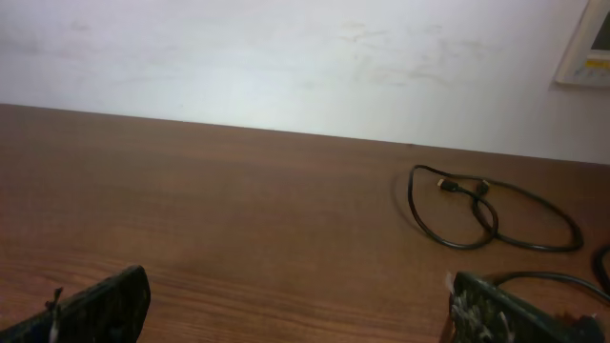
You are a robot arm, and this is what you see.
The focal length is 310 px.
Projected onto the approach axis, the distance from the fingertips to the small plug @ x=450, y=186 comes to 34.6 centimetres.
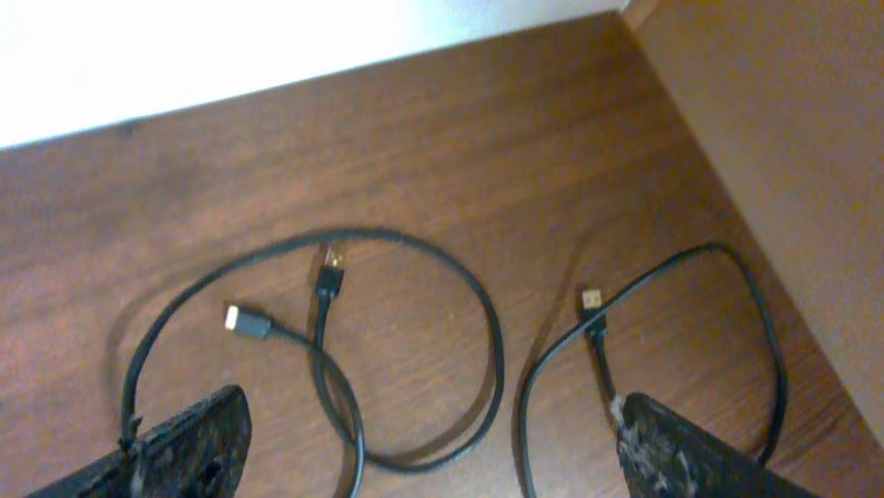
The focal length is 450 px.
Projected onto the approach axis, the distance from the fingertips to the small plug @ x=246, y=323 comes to 15.6 centimetres.
